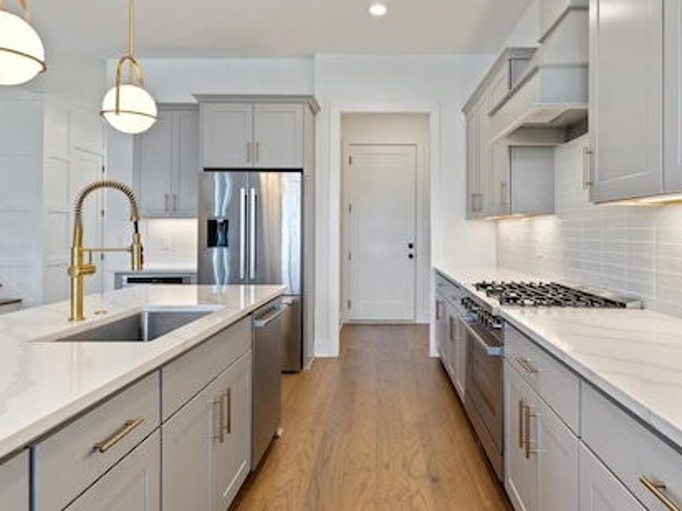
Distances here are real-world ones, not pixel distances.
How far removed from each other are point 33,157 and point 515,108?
498cm

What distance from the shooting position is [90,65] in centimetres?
527

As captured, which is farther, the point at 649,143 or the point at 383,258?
the point at 383,258

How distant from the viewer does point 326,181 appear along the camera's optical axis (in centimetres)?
484

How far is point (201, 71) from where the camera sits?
511 centimetres

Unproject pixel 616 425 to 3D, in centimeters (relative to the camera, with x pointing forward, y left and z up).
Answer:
(111, -62, -38)

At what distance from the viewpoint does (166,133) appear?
4.96 metres

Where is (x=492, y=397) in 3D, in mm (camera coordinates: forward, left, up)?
(2365, -719, -666)

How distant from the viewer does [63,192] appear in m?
5.66

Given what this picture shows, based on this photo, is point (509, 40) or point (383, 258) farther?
point (383, 258)

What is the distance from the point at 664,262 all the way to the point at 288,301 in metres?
3.09

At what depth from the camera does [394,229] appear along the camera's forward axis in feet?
21.5

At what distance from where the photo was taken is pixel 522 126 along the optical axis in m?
2.74

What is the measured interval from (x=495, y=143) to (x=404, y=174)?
3.45 m

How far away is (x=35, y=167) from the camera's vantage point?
5.37m

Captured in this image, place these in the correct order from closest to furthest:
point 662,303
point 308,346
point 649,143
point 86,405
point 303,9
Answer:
point 86,405 < point 649,143 < point 662,303 < point 303,9 < point 308,346

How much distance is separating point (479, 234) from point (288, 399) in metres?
2.35

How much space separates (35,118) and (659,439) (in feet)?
19.9

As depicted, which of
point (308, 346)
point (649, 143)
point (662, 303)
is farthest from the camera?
point (308, 346)

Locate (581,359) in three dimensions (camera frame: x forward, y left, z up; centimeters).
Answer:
(128, -62, -27)

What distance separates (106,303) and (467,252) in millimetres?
3349

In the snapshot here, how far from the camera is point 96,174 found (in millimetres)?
6178

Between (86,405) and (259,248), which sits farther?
(259,248)
